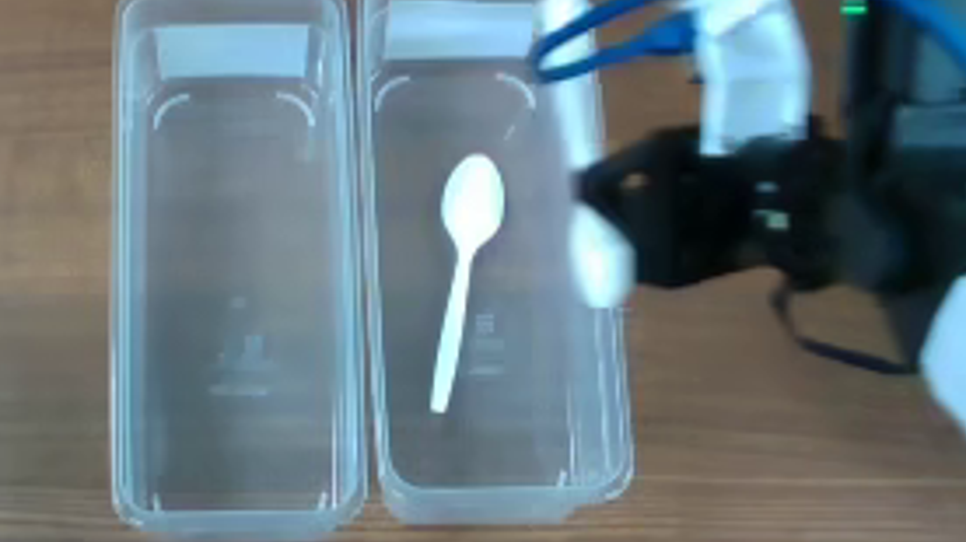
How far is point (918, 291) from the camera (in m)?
0.568
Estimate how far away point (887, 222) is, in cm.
57.2
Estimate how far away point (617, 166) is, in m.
0.770
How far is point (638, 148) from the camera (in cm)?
74.6
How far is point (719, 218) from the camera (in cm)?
70.2
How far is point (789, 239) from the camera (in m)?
0.674
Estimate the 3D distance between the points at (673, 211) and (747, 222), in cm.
3.1
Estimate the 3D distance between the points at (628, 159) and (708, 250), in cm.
7.0
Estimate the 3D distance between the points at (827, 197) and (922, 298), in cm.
10.1
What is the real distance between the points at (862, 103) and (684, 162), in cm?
8.3
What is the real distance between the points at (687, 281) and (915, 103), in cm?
13.4
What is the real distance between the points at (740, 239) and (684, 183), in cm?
3.5
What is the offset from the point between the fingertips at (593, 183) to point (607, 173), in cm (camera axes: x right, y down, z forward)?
0.2, -0.2, -2.2
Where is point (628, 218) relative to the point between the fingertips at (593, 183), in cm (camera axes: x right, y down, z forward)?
1.0, 2.1, -3.4
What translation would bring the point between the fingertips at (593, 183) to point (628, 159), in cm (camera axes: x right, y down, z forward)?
0.7, -0.6, -4.3
